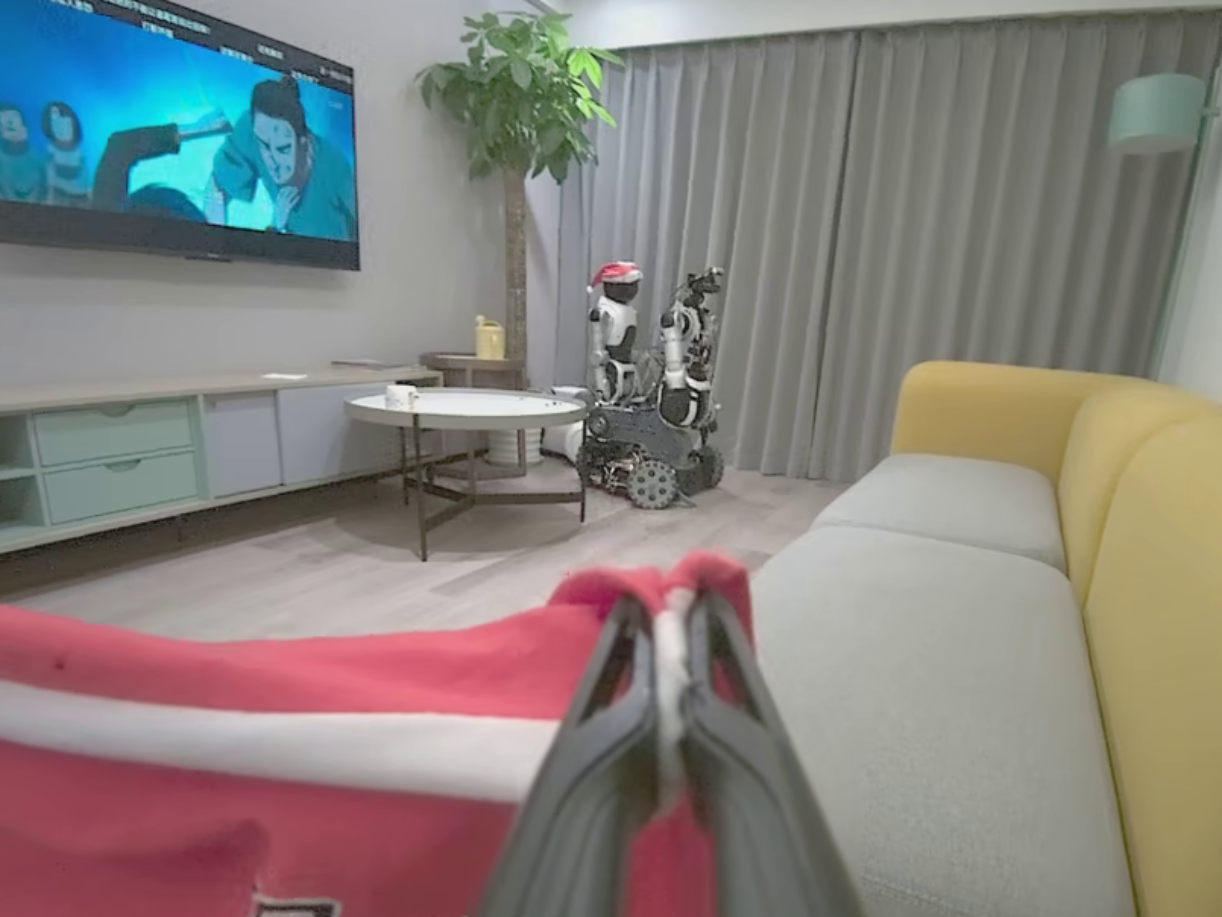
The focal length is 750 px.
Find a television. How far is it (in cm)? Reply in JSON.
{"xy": [163, 120], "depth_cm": 212.1}
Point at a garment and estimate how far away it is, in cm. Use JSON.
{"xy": [325, 211], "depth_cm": 265.4}
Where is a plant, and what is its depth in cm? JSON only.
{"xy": [521, 85], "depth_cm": 310.0}
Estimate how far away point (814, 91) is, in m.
3.33
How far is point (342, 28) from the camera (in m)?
2.62
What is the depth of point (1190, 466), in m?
0.98
